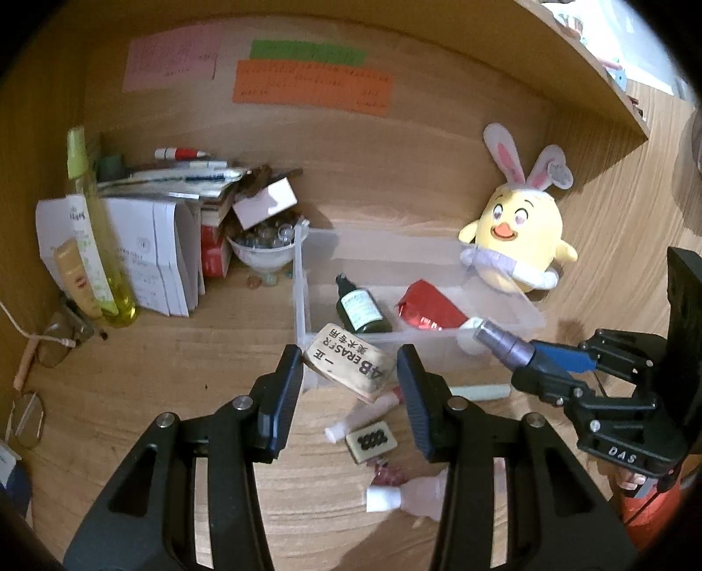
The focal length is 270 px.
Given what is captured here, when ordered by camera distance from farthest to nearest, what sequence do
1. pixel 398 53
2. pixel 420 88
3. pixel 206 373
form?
pixel 420 88 > pixel 398 53 > pixel 206 373

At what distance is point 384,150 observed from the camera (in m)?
0.355

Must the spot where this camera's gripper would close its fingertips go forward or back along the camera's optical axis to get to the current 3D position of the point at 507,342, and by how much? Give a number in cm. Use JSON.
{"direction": "forward", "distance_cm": 2.7}

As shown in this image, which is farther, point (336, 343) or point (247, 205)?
point (247, 205)

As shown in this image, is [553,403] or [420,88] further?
[420,88]

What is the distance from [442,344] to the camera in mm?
212

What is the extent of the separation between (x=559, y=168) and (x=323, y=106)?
391 mm

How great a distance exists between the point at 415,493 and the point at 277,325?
0.212 meters

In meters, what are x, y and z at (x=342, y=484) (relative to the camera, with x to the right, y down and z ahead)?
(-0.006, 0.150, 0.162)

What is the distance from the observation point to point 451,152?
371 mm

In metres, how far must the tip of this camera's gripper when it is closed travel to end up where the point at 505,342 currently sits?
0.108

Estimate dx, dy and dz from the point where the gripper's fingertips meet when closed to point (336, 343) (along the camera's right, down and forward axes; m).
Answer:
(-0.006, -0.006, -0.005)

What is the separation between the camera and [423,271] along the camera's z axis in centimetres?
36.7

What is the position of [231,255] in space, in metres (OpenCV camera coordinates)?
(-0.160, -0.037, 0.336)

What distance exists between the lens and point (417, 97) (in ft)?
1.015

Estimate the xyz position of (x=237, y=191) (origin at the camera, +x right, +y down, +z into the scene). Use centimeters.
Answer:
(-13.4, -11.0, 28.7)

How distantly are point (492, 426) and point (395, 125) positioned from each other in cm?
38.0

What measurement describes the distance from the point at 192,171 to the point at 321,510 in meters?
0.328

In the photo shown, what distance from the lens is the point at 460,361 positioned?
245 mm

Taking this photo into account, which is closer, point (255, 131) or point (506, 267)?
point (255, 131)

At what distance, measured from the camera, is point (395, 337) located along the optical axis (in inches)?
7.61

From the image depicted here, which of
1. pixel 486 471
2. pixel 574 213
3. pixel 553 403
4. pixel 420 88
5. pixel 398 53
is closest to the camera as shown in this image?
pixel 486 471

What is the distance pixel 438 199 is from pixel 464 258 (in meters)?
0.120

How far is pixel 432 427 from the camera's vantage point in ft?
0.227

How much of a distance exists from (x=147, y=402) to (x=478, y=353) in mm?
320

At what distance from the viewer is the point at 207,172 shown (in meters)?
0.234

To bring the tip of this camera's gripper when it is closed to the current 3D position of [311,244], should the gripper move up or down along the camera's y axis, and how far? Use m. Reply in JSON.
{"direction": "up", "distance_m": 0.080}
